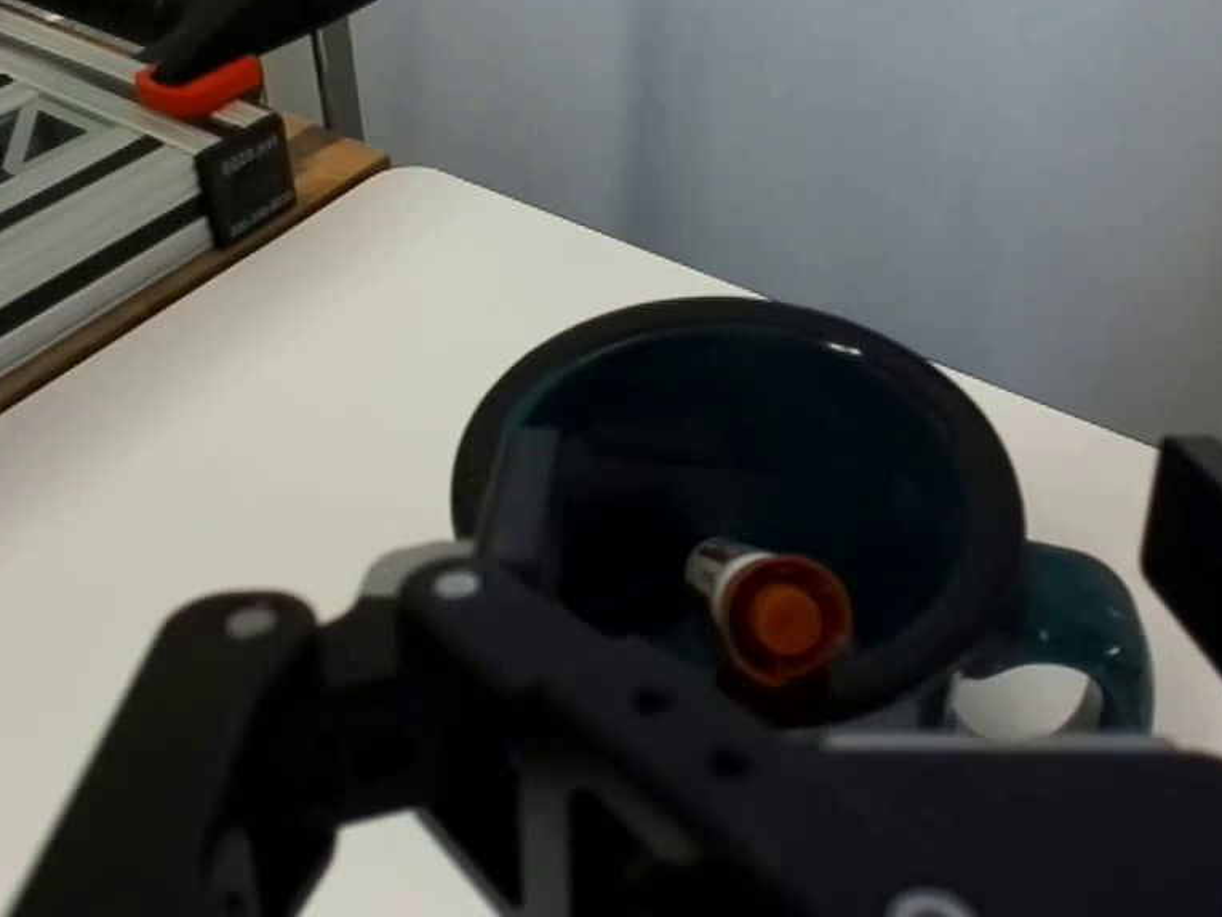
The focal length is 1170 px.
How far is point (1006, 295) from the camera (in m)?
1.08
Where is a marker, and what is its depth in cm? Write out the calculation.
Location: (779, 602)
Edges: (719, 629), (831, 569)
Apparent size = √((831 - 719)² + (629 - 569)²) = 127 px
True size ≈ 1.9 cm
Distance from the camera = focal length · true size / apparent size = 1170 · 1.9 / 127 = 17.5 cm
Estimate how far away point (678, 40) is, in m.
1.12
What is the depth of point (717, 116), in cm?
114.4
